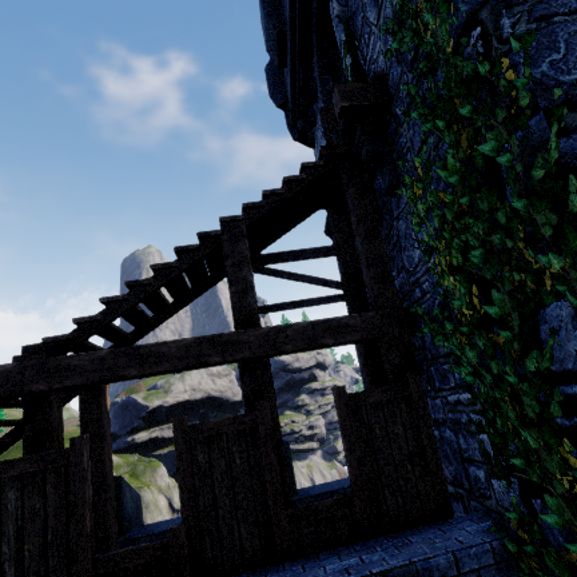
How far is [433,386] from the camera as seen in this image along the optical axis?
5.78 metres

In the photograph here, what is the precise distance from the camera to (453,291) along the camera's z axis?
4590 millimetres

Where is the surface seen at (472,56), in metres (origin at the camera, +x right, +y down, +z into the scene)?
(1.53, -1.92, 3.45)

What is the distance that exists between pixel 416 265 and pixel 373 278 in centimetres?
73

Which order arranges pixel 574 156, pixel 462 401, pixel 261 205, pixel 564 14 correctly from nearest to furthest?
pixel 574 156
pixel 564 14
pixel 462 401
pixel 261 205

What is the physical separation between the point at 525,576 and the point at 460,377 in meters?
1.93

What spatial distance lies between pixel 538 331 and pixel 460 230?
119 centimetres

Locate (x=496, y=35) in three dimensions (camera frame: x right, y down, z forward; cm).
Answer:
(160, -195, 319)

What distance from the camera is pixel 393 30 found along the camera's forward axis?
193 inches

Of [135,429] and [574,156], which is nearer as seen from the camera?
[574,156]

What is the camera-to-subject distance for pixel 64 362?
523cm

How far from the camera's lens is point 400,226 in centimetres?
609

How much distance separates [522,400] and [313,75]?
1022 centimetres

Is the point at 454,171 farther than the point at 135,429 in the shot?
No

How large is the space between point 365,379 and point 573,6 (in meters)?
5.70

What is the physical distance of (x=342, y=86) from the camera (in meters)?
5.54

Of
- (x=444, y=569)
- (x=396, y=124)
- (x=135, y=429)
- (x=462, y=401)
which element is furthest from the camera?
(x=135, y=429)

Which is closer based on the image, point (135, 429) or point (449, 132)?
point (449, 132)

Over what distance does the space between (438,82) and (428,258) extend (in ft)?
5.69

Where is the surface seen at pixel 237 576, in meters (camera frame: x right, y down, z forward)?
(-0.52, 3.01, 4.50)

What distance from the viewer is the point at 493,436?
368cm

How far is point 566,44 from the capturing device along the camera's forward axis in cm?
288

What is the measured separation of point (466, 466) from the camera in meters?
5.03
